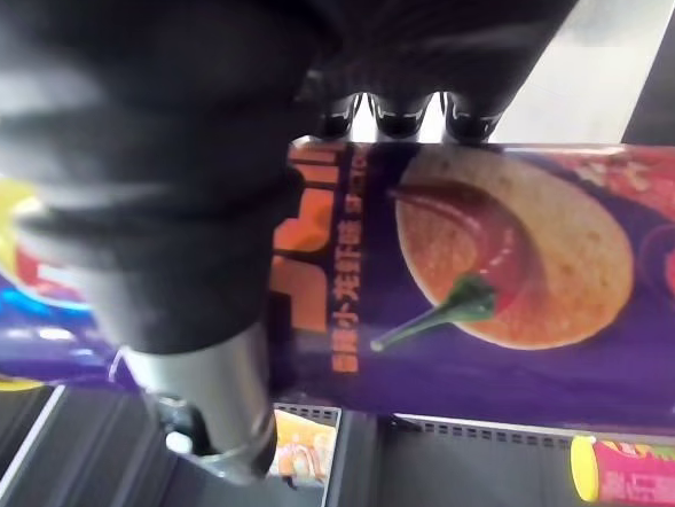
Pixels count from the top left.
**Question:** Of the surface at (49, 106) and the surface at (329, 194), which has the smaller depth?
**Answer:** the surface at (49, 106)

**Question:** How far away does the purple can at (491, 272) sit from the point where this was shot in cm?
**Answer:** 7.7 centimetres

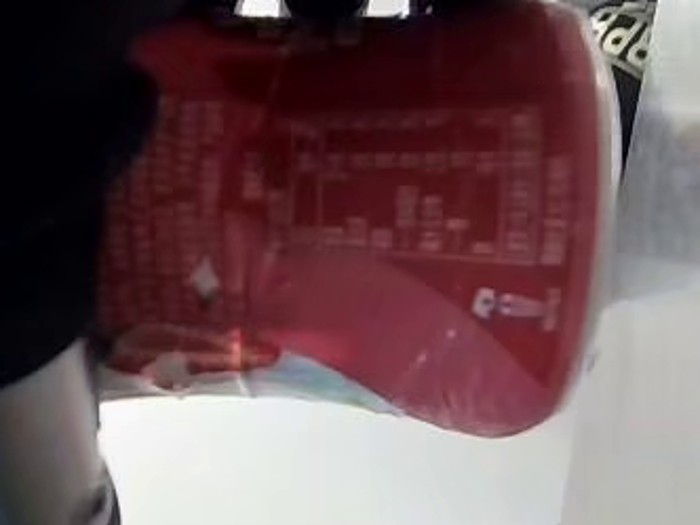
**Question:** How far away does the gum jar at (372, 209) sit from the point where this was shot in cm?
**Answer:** 8.9 centimetres

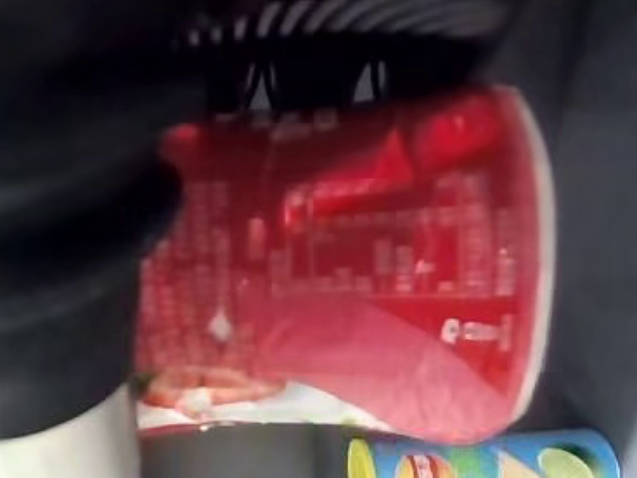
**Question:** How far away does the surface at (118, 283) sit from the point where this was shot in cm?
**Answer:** 6.6 centimetres

